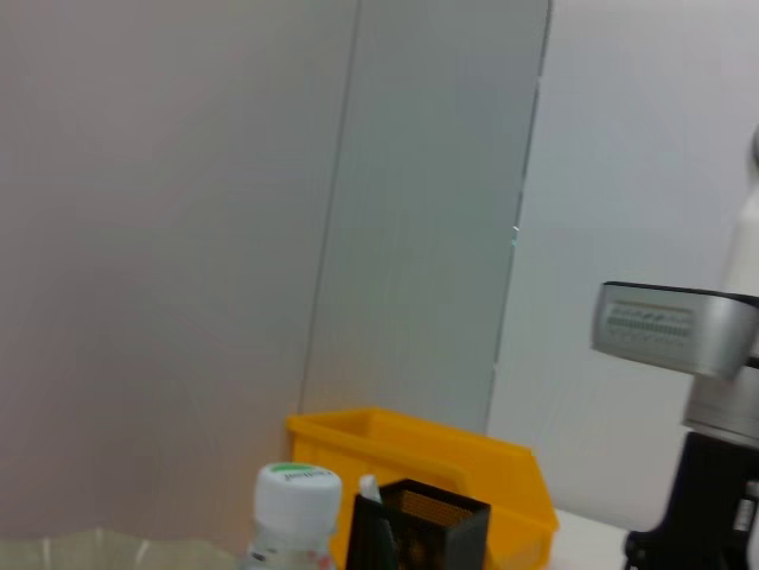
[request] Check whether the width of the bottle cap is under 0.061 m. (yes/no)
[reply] Yes
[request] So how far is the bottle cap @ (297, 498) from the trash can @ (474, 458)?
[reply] ~0.473 m
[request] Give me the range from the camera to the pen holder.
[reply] About 0.469 m from the camera.
